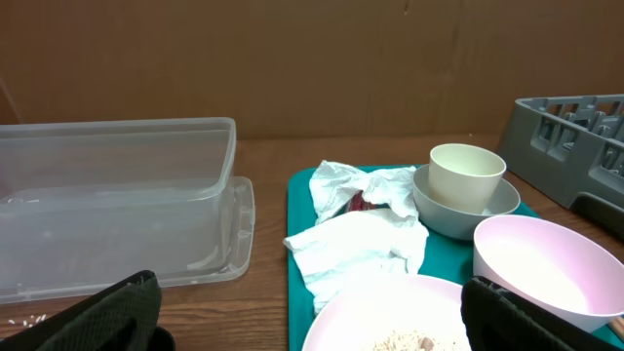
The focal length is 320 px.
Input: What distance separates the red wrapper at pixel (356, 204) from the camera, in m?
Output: 0.391
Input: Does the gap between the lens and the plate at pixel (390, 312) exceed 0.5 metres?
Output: No.
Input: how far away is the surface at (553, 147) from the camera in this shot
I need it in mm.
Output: 451
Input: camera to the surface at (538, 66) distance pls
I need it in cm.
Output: 60.3
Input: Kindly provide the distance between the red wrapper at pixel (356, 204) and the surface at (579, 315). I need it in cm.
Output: 22.5
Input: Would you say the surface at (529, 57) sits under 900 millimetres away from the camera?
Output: Yes.
